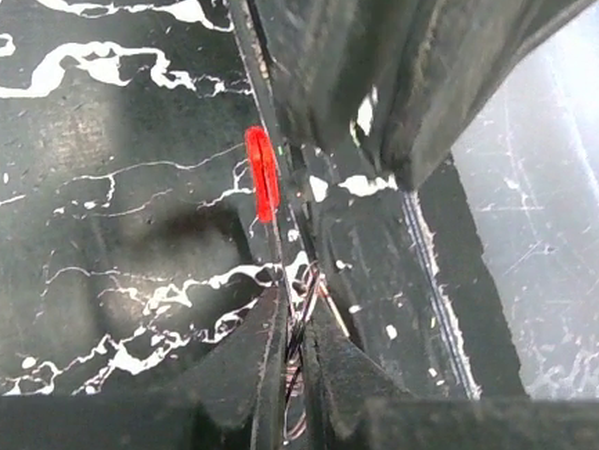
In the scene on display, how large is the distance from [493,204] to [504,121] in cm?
7.4

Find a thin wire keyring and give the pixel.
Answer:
(299,327)

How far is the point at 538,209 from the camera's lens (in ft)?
1.360

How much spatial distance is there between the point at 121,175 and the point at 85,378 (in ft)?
0.309

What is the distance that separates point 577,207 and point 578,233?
0.023m

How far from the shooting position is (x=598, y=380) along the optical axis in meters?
0.405

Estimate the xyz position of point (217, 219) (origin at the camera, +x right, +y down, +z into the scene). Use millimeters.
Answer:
(-42, -3, 278)

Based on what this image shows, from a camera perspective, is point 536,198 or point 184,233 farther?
point 536,198

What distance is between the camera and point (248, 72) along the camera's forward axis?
1.013 ft

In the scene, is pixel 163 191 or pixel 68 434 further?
pixel 163 191

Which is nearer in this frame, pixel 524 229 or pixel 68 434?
pixel 68 434

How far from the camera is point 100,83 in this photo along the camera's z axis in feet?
0.865

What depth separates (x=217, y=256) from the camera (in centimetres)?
27.3

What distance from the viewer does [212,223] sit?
276 mm

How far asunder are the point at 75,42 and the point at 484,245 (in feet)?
0.916

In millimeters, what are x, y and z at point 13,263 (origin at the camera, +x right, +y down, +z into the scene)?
(-121, 16, 227)

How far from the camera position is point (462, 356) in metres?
0.337

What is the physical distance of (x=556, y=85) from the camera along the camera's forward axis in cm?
46.7
